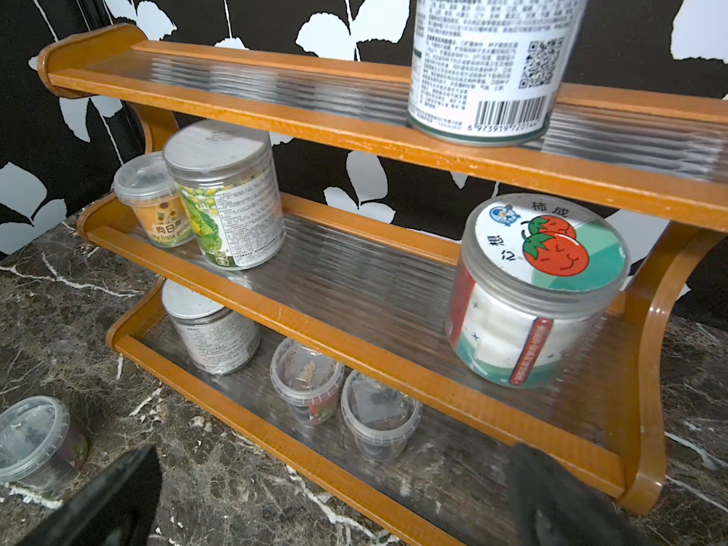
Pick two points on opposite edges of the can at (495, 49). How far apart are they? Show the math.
Real span ≈ 6.7 cm
Edge pixels: (413, 43), (569, 55)
Span in the image = √((569 − 413)² + (55 − 43)²) = 156 px
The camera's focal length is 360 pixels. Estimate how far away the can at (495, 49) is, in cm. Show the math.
Depth = focal length × real span ÷ span in the image = 360 × 6.7 ÷ 156 = 15.5 cm
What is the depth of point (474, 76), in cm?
15.8
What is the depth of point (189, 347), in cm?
38.7
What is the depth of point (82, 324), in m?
0.501
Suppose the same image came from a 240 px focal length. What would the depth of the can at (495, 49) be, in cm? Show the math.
Depth = focal length × real span ÷ span in the image = 240 × 6.7 ÷ 156 = 10.3 cm
